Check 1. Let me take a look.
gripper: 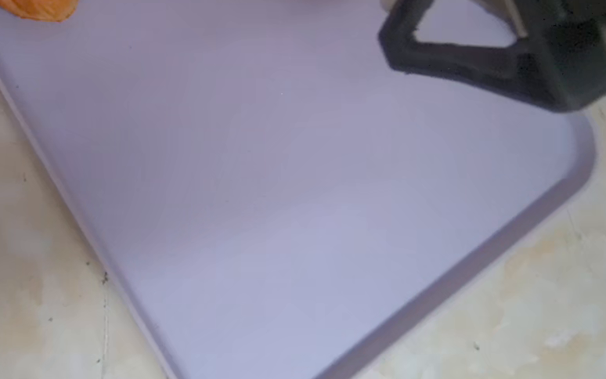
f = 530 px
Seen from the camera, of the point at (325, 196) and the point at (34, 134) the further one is the point at (325, 196).
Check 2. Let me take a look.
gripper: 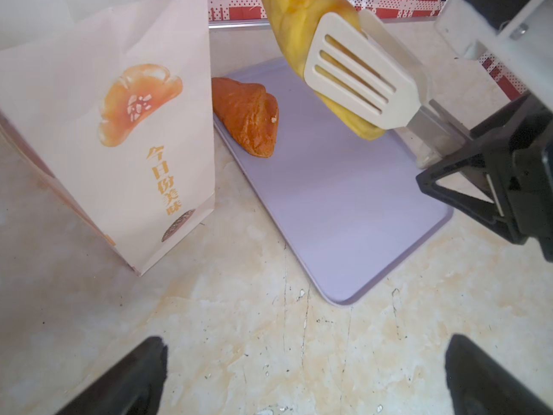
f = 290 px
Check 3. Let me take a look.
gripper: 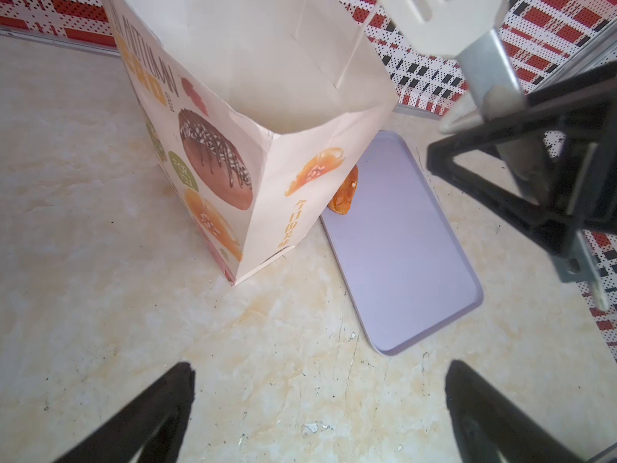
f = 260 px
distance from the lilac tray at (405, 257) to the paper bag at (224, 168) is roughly 376 millimetres
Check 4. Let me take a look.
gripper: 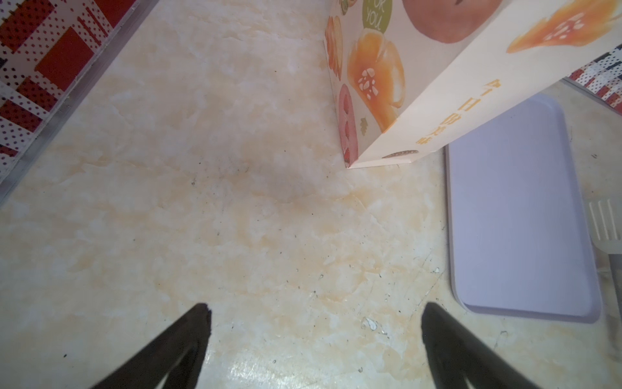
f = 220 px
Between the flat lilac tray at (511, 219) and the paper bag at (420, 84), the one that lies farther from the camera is the flat lilac tray.
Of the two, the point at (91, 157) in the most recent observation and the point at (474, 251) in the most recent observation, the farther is the point at (474, 251) in the most recent observation.
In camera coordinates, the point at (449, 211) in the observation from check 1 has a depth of 307 millimetres.
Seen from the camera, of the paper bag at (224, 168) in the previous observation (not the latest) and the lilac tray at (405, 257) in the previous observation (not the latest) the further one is the lilac tray.
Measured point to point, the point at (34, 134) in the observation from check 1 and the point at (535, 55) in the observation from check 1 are 215 millimetres apart.
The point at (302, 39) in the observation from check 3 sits 244 millimetres from the camera.
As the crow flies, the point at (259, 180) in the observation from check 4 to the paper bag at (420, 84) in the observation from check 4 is 202 millimetres.
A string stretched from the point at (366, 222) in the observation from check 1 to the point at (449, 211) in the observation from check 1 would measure 48 millimetres.
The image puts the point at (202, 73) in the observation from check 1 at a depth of 279 millimetres.
